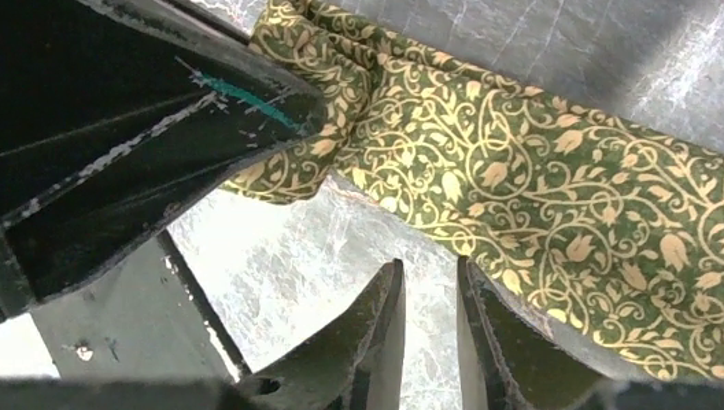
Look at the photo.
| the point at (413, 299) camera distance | 18.3 centimeters |
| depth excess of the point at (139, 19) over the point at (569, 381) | 3.1 centimeters |
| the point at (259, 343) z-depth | 23.0 centimeters |
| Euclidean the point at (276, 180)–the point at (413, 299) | 5.6 centimeters |
